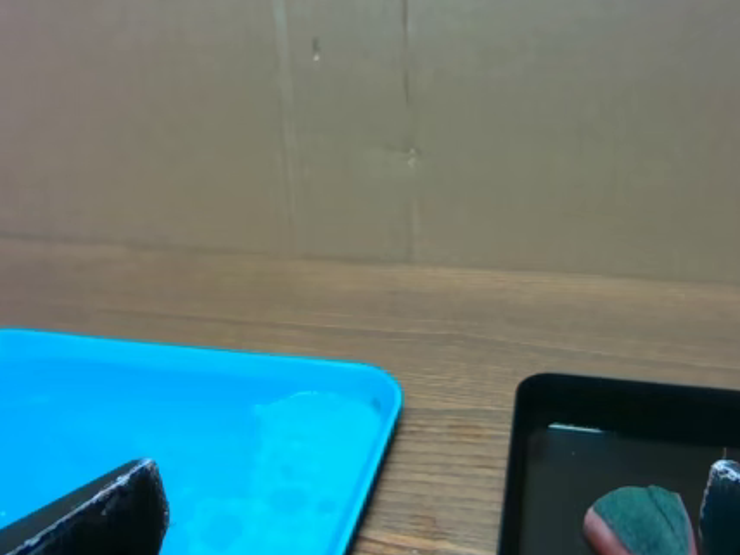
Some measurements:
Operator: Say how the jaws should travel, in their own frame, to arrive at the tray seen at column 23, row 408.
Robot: 30.6 cm left, 18.6 cm down, 26.5 cm forward
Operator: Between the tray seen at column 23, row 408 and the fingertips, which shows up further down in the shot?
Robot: the fingertips
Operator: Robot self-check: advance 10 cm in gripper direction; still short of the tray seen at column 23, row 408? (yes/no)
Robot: yes
